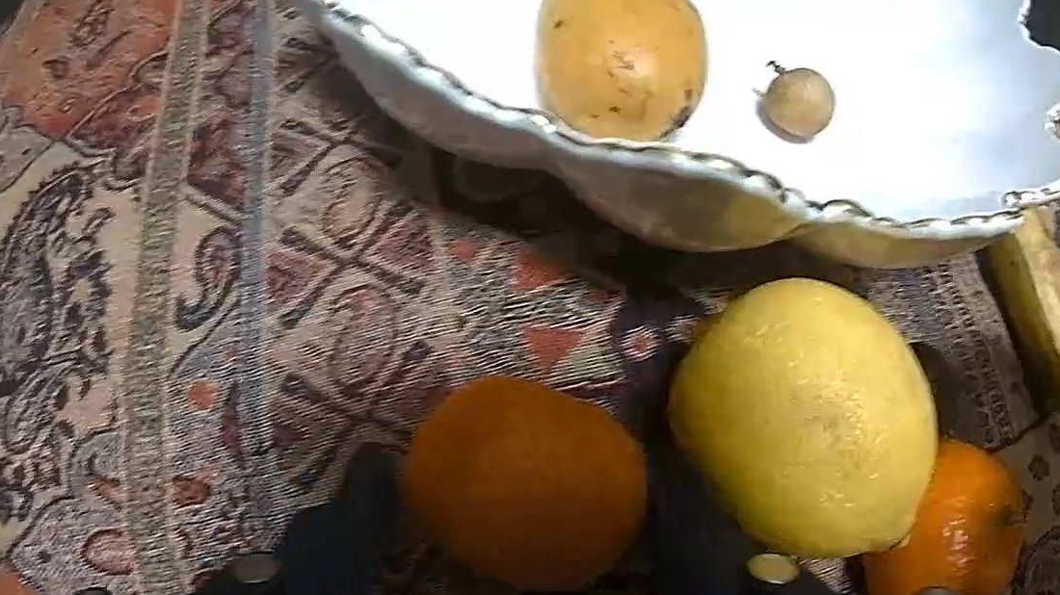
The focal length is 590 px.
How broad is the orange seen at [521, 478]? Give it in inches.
1.8 in
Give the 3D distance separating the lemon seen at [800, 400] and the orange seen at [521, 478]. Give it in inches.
2.0 in
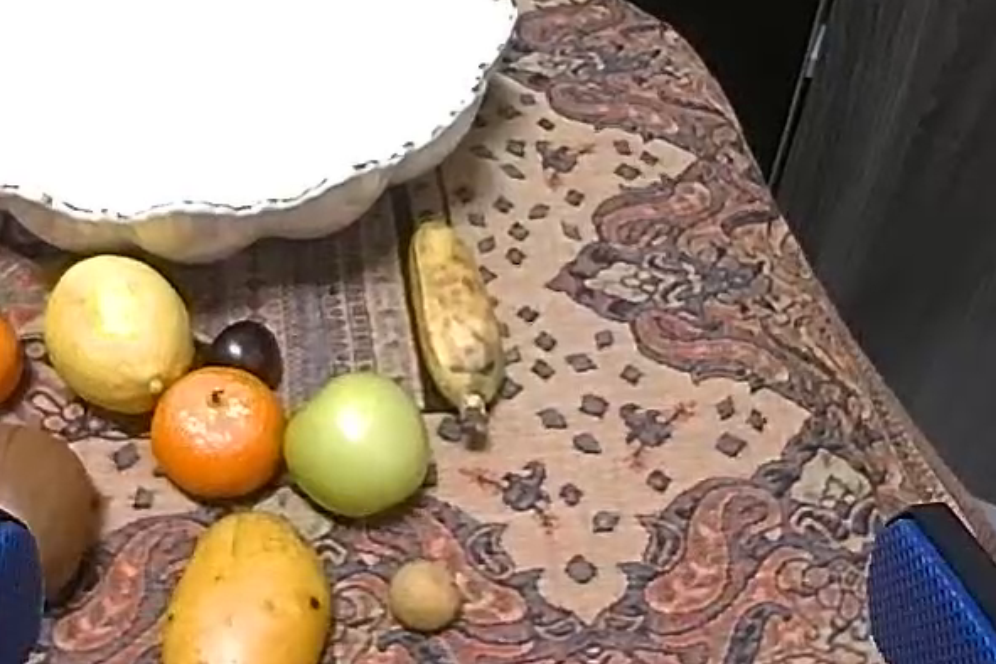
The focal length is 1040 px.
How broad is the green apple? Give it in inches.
1.9 in
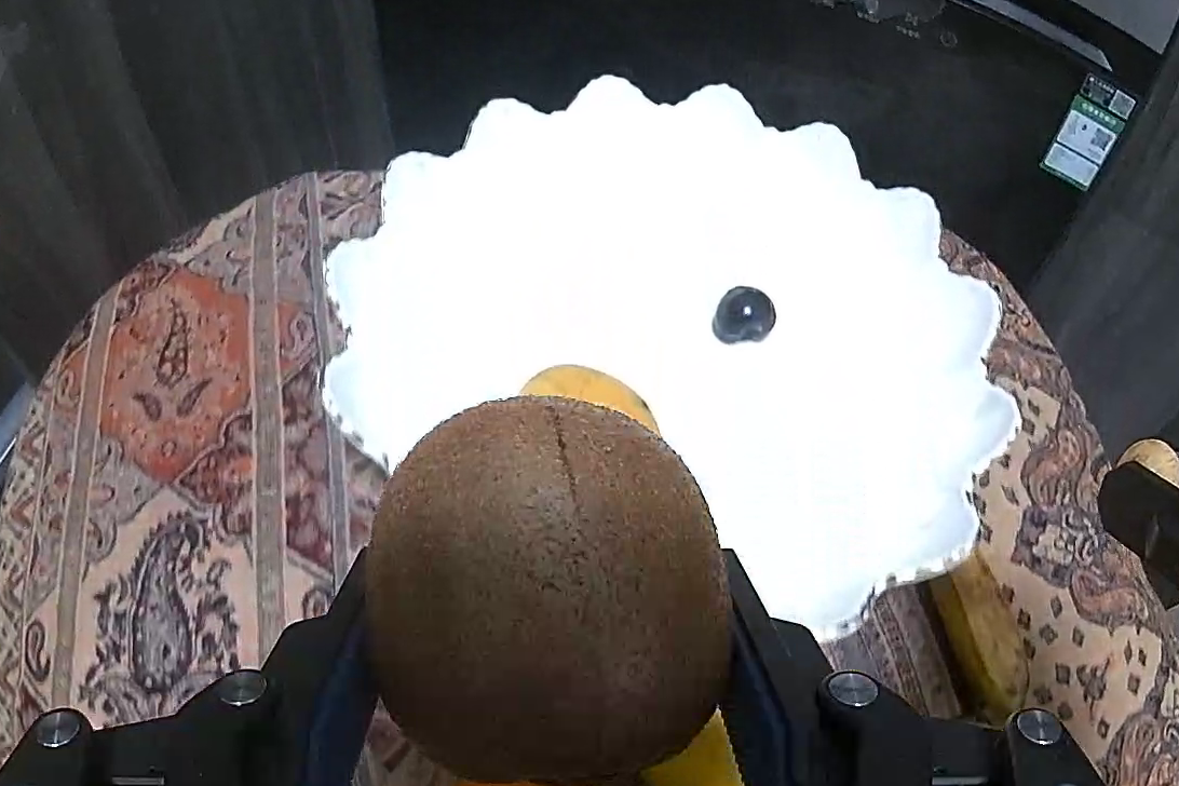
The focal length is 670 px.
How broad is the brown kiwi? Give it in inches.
2.0 in
